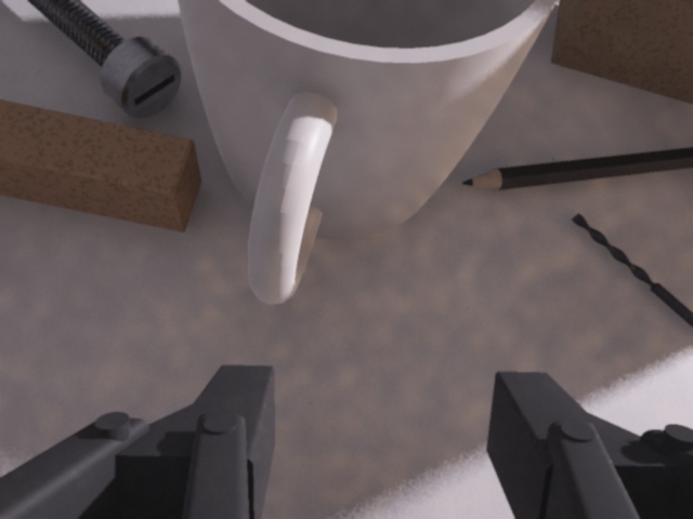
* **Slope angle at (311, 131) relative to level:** 23 deg
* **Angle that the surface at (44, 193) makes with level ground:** 90 deg
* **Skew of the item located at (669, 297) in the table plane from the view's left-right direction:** 47 deg
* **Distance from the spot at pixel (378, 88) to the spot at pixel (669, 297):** 13 cm
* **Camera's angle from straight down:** 26 deg
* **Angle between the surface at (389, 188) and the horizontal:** 85 deg
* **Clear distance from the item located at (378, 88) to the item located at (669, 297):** 5 cm
